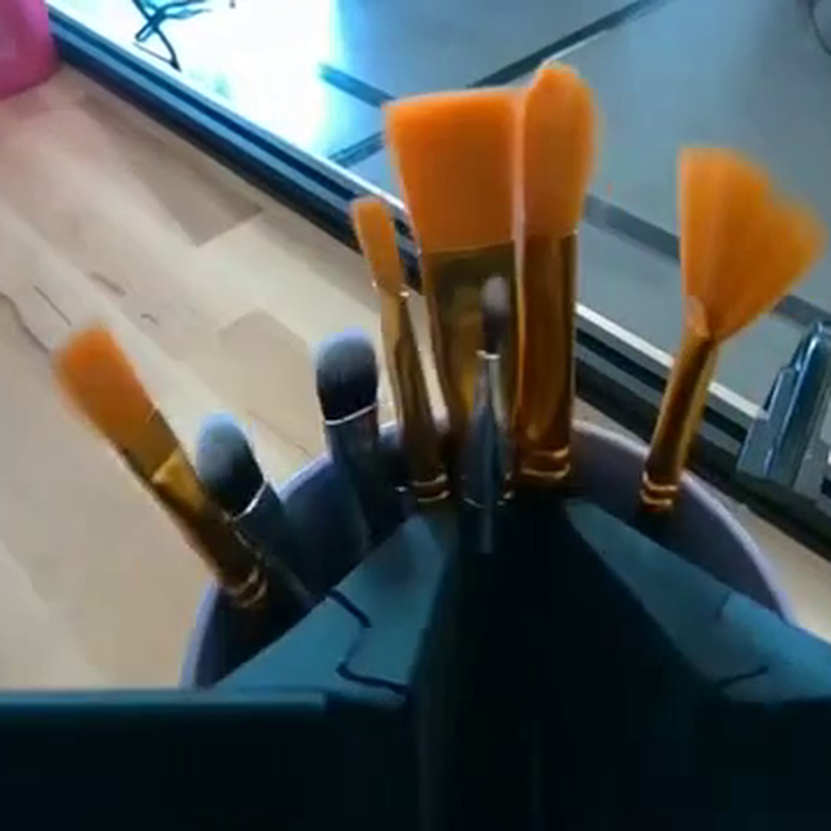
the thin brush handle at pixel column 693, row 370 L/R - Right.
